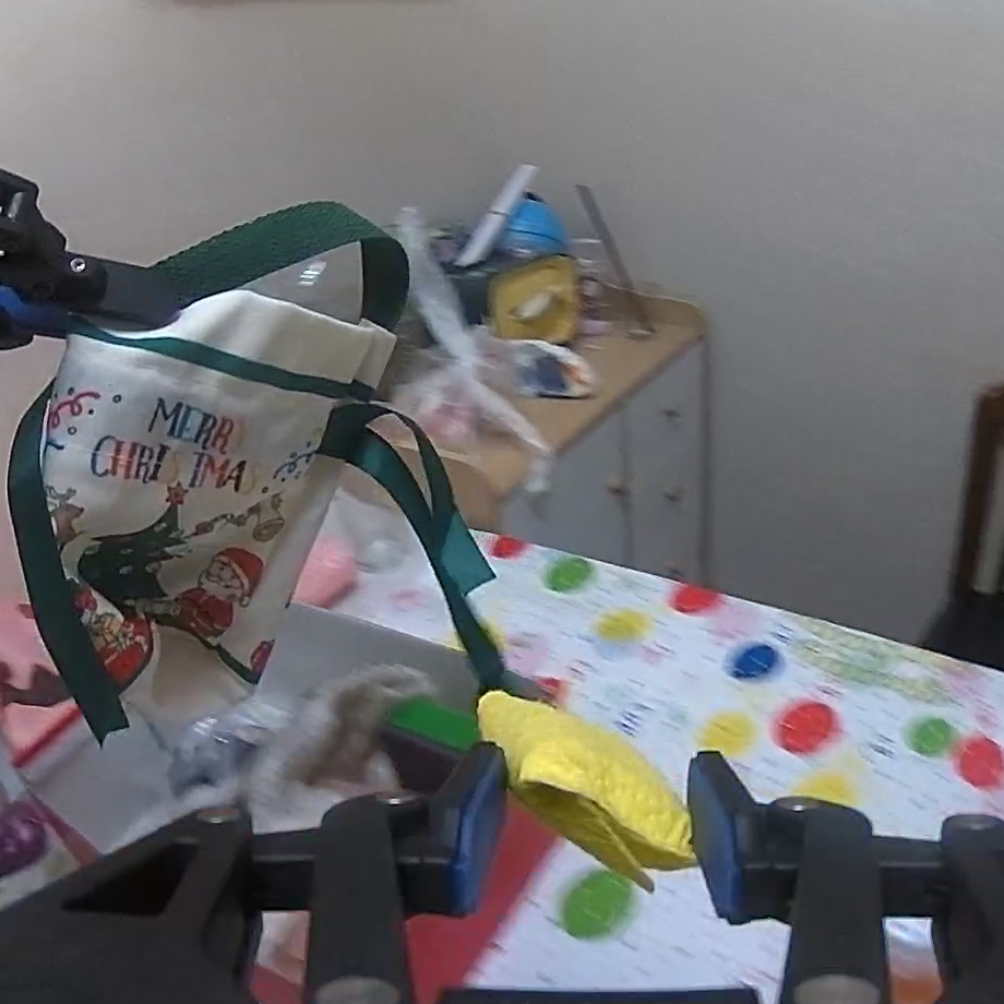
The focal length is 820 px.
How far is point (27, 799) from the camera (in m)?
0.463
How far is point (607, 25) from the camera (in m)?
0.984
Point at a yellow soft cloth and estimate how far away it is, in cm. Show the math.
Pixel: (578, 774)
Edges: (553, 828), (620, 736)
Size in the image = sqrt((620 - 553)**2 + (828 - 736)**2) = 114 px
Actual size ~ 2.2 cm
Depth = focal length * actual size / size in the image = 820 * 2.2 / 114 = 15.8 cm
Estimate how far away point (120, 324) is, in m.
0.205
